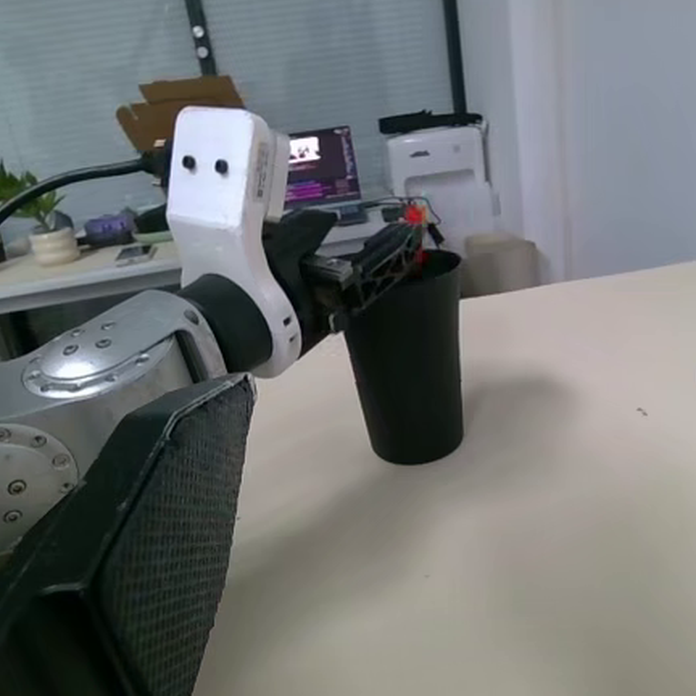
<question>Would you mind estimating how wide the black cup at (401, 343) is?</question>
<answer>0.060 metres.</answer>
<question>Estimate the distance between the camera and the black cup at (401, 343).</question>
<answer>0.330 metres.</answer>
